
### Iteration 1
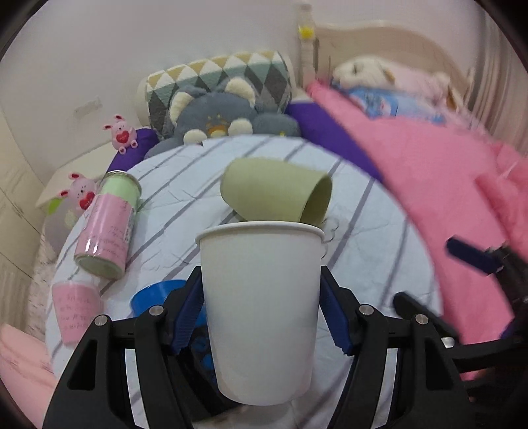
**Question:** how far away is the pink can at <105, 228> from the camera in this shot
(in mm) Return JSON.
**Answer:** {"value_mm": 181}


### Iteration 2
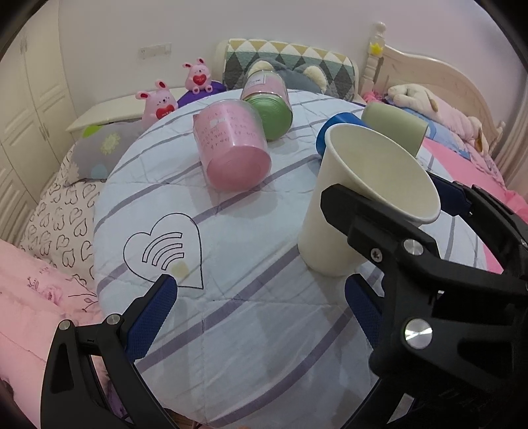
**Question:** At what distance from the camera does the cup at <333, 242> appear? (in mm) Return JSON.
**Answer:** {"value_mm": 106}

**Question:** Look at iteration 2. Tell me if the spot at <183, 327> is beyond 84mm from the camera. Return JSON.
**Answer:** {"value": true}

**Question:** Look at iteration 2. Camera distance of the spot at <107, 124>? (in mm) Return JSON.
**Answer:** {"value_mm": 817}

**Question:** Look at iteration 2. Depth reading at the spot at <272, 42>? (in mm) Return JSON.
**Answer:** {"value_mm": 774}

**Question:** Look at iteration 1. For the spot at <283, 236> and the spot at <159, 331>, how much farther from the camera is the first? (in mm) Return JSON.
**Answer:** {"value_mm": 26}

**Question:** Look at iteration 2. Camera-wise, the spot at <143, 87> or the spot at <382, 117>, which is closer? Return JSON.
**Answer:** {"value": "spot at <382, 117>"}

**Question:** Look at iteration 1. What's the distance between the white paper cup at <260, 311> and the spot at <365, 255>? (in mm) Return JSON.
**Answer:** {"value_mm": 162}

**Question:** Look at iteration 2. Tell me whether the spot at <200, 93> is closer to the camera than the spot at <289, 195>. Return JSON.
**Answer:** {"value": false}

